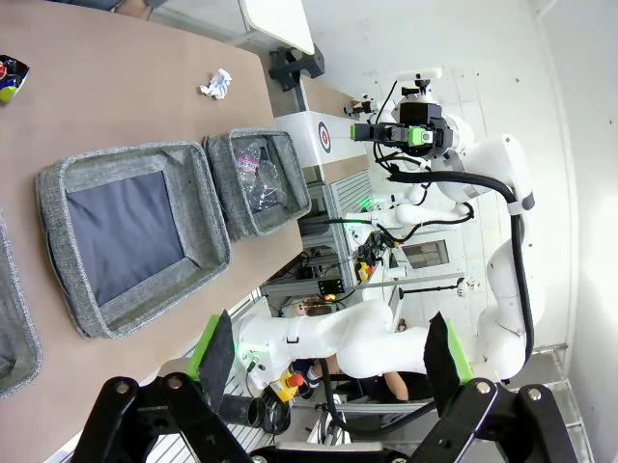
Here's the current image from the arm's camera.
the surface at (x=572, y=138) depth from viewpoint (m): 2.09
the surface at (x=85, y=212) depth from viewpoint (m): 0.40
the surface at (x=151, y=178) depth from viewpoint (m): 0.53
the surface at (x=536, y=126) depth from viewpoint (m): 2.20
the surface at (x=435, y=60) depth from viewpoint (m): 2.30
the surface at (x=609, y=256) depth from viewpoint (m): 1.82
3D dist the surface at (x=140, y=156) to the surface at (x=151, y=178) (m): 0.05
